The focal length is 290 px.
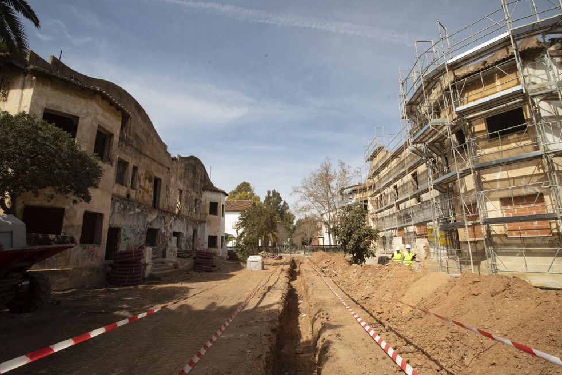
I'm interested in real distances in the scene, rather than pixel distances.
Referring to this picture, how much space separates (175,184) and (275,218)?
1223 cm

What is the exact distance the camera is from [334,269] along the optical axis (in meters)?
20.5

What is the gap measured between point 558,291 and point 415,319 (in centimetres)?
278

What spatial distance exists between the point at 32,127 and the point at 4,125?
575mm

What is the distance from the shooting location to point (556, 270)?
400 inches

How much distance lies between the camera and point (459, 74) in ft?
43.2

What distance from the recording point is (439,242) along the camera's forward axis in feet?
49.4

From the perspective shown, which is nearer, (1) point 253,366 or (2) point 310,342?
(1) point 253,366

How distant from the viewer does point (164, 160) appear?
65.2ft

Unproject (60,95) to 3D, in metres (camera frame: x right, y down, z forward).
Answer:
(-8.35, -3.50, 10.91)

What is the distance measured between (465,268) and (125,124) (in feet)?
57.8

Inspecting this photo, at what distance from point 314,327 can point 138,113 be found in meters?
14.9

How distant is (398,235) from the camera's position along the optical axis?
21.3 m

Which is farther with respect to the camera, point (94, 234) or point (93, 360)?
point (94, 234)

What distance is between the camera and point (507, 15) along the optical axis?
11.3m

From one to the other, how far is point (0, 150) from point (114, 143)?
587cm

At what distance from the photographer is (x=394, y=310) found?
7.66 metres

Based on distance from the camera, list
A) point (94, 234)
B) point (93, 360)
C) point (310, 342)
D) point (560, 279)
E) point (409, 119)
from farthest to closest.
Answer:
point (409, 119), point (94, 234), point (560, 279), point (310, 342), point (93, 360)

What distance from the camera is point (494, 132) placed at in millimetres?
11607

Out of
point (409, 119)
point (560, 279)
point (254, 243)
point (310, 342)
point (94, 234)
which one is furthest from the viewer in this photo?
point (254, 243)

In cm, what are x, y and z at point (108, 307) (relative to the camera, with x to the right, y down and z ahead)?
(-479, 334, 796)

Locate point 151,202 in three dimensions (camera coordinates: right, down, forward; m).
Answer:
(-7.98, 0.90, 17.65)

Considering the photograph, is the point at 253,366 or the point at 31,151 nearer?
the point at 253,366
